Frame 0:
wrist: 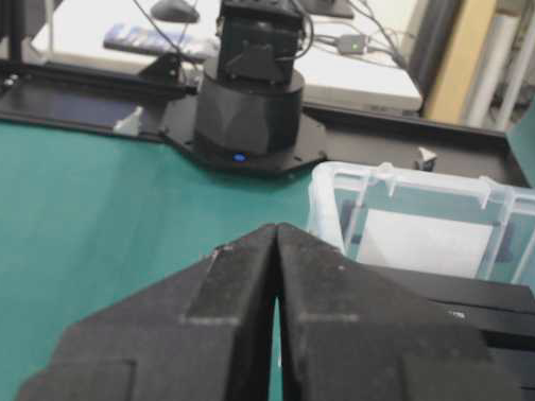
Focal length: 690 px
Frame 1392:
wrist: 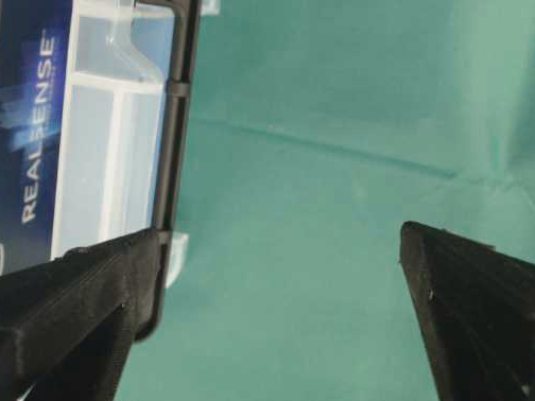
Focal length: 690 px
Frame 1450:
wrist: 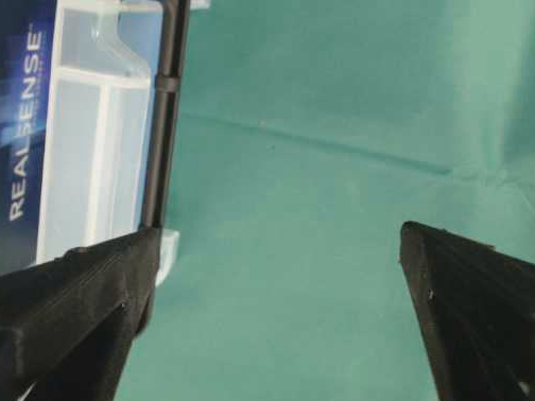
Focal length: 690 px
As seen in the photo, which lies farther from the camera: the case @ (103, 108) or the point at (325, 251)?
The point at (325, 251).
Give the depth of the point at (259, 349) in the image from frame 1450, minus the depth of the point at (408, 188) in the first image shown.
-86 millimetres.
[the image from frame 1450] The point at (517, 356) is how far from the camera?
93 millimetres.
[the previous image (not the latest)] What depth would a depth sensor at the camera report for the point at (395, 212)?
359 millimetres.
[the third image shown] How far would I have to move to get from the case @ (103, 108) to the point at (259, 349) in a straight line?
219 millimetres.
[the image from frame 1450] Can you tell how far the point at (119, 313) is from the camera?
135 millimetres.
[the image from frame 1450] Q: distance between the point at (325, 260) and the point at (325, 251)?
5 millimetres.
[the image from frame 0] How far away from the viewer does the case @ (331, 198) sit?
440 millimetres.
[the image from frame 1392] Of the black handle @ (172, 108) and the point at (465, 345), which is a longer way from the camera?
The black handle @ (172, 108).
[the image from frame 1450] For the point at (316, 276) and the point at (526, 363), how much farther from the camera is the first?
279 millimetres.
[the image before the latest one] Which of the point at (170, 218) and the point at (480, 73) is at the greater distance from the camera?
The point at (480, 73).
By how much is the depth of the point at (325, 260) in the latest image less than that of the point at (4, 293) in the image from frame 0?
181 millimetres.
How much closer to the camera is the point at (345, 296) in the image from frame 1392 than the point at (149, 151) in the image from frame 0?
414 millimetres.
